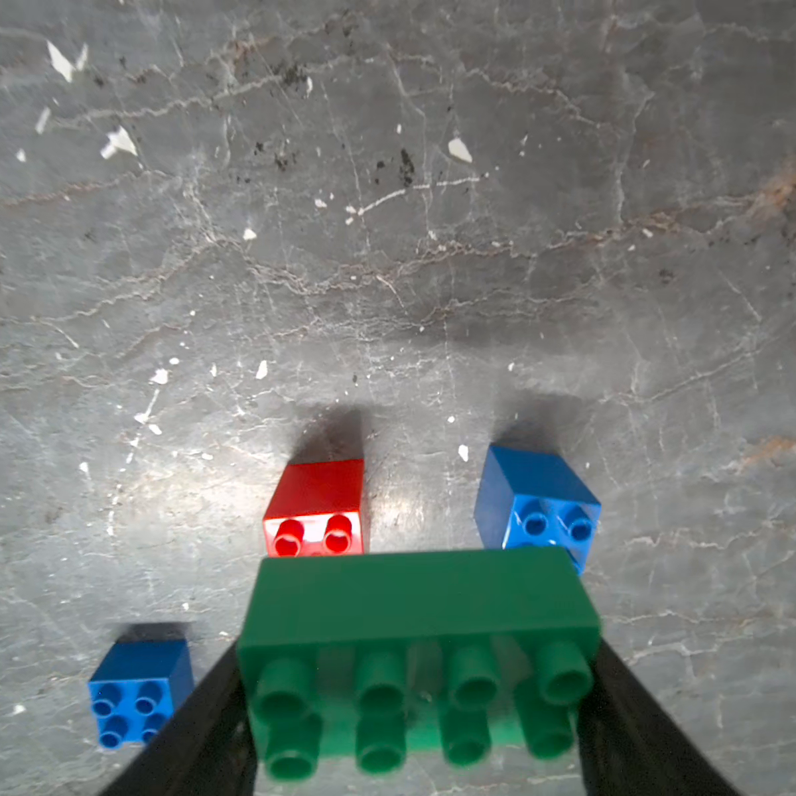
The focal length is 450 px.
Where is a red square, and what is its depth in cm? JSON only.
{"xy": [312, 523], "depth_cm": 14.8}
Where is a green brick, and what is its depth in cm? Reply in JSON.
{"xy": [401, 653], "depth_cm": 7.4}
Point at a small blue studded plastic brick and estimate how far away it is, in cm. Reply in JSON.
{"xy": [140, 684], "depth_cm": 18.3}
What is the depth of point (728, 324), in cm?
17.9
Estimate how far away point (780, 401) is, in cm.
19.1
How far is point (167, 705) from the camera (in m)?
0.187
